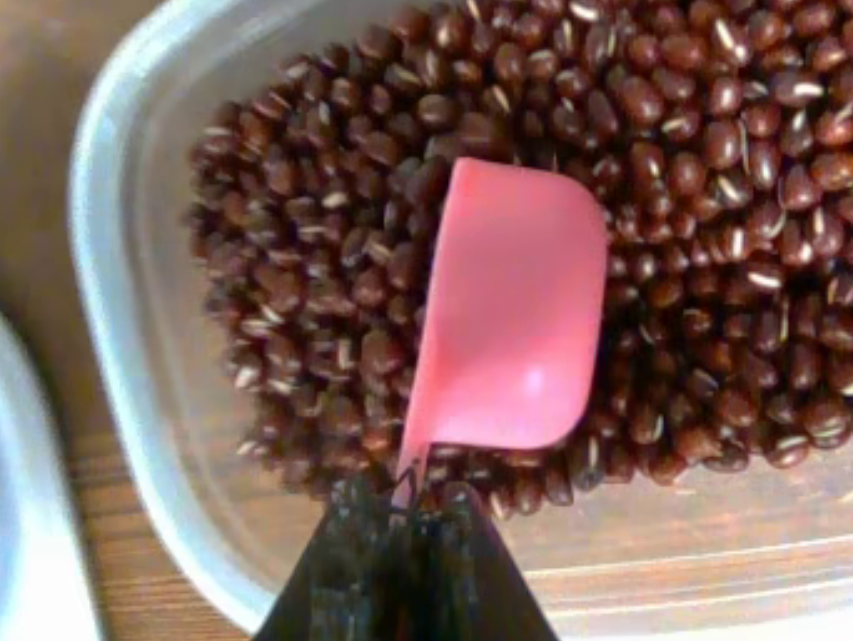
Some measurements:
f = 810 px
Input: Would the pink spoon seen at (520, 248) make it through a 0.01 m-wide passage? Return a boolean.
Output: false
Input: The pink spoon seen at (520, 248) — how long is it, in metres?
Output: 0.040 m
